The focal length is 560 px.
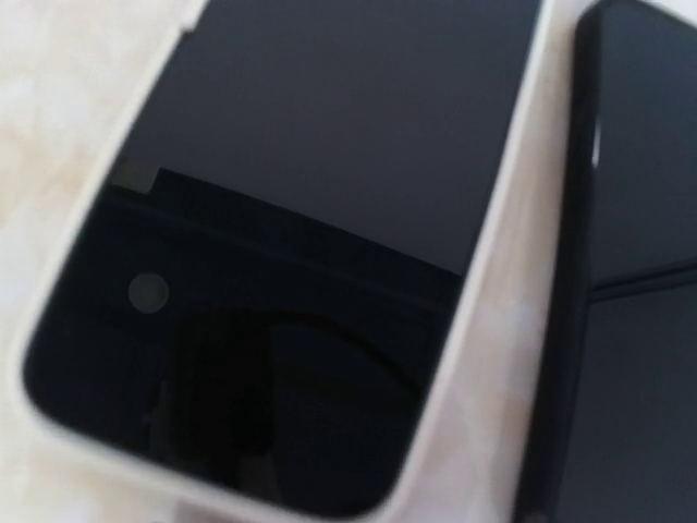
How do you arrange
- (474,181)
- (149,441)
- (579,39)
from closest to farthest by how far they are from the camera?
1. (149,441)
2. (474,181)
3. (579,39)

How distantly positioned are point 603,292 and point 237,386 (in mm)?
77

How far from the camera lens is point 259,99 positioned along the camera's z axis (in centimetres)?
10.2

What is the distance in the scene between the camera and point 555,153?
0.130 metres

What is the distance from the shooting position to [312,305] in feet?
0.324

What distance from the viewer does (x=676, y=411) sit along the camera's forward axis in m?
0.112

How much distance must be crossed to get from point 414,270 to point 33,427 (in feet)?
0.255

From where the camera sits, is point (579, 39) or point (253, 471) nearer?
point (253, 471)

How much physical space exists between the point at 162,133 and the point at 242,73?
1.9cm

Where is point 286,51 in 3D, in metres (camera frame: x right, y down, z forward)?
(-0.011, -0.041, 0.105)

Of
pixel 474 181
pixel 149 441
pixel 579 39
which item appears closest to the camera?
pixel 149 441

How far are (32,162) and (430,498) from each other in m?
0.105

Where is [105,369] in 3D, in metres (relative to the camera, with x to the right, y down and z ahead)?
(-0.040, 0.018, 0.089)

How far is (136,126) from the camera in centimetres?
9.7

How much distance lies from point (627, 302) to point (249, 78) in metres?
0.092

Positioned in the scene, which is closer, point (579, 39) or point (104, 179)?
point (104, 179)

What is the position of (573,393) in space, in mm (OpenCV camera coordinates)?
(47, 27, 106)

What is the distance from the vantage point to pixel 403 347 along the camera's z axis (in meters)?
0.101

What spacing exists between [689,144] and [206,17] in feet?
0.389

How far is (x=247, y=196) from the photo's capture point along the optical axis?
100mm

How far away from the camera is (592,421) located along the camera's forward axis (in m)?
0.106

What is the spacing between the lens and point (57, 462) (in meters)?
0.093
